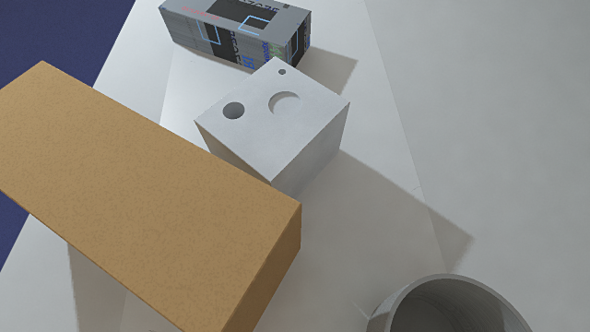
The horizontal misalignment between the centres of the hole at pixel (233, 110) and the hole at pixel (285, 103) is 40mm.
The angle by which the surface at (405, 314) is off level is 0 deg.
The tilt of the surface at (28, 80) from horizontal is 0 deg.
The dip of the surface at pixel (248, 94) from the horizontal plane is 0 deg.
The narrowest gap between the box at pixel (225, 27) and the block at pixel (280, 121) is 48mm.
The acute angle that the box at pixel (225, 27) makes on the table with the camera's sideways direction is 25 deg.
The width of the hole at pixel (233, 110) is 17mm.
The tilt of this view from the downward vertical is 28 deg.
